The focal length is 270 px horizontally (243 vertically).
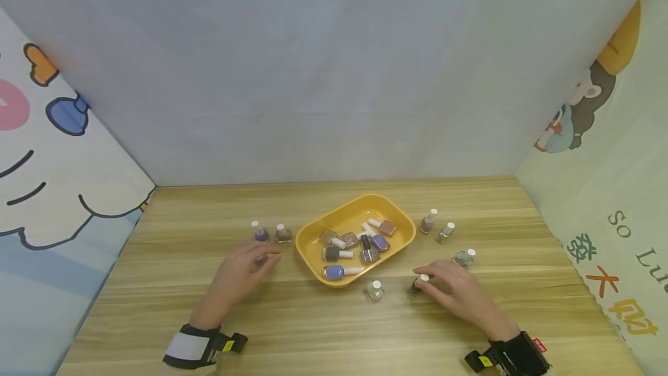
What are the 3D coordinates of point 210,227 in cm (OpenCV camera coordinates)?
(-30.1, 10.1, 62.6)

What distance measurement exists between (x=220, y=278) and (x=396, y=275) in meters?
0.344

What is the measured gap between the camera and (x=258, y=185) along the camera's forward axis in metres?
0.734

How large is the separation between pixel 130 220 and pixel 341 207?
521 millimetres

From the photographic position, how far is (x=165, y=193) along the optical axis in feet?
2.349

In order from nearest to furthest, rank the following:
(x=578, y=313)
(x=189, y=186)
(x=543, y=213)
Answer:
(x=578, y=313) → (x=543, y=213) → (x=189, y=186)

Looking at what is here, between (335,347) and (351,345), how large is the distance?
29mm

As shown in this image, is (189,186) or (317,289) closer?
(317,289)

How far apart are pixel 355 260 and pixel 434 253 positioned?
180mm

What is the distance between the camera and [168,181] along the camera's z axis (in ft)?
2.343

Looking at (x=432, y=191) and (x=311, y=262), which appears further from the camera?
(x=432, y=191)

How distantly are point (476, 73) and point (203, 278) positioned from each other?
724 mm

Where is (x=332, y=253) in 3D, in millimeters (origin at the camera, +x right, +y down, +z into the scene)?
(-13, 155, 582)

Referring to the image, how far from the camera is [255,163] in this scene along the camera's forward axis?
675 mm

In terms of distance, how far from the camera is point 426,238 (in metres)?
0.623

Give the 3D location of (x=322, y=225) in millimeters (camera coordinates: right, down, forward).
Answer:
(-39, 94, 624)

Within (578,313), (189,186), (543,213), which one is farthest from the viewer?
(189,186)

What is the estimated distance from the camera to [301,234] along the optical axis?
59.7 cm

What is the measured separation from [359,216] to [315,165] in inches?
7.43

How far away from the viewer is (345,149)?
667 mm

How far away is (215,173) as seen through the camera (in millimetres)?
697

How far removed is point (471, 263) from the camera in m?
0.555

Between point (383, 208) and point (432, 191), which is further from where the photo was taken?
point (432, 191)
